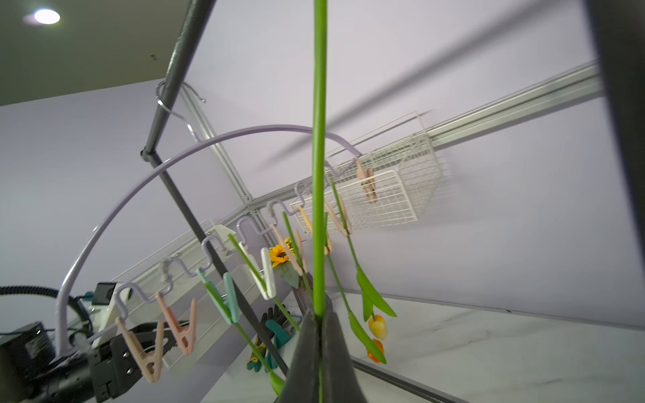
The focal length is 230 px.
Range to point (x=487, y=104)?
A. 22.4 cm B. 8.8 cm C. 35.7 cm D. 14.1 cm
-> C.
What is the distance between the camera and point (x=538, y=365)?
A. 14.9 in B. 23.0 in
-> A.
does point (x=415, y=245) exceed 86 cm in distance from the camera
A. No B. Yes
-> A.
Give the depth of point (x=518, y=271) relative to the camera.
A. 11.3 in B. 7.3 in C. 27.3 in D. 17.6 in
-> D.
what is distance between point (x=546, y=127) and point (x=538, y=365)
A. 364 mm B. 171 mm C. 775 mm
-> A.
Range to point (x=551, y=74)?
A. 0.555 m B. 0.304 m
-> B.
